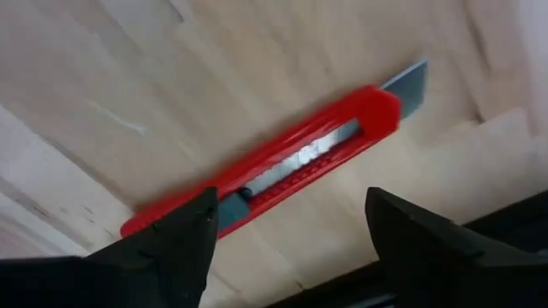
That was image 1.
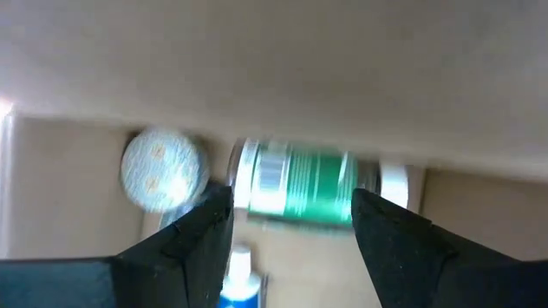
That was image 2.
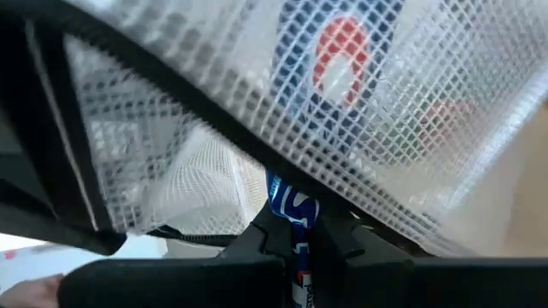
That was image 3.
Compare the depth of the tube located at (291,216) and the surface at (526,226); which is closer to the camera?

The tube located at (291,216).

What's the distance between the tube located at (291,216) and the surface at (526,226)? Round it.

Approx. 0.20 metres.

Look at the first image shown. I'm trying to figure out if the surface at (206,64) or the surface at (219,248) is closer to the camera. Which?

The surface at (206,64).

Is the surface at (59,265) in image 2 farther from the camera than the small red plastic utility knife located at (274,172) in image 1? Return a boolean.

False

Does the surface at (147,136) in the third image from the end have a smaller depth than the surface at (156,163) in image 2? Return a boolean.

True

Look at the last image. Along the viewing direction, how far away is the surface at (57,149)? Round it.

Approx. 0.09 metres.

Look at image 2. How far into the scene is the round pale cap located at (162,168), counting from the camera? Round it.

Approx. 0.20 metres.

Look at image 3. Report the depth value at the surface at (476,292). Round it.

Approx. 0.04 metres.

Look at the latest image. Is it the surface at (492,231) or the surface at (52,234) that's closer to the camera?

The surface at (52,234).

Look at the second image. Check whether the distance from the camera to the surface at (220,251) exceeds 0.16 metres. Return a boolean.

False

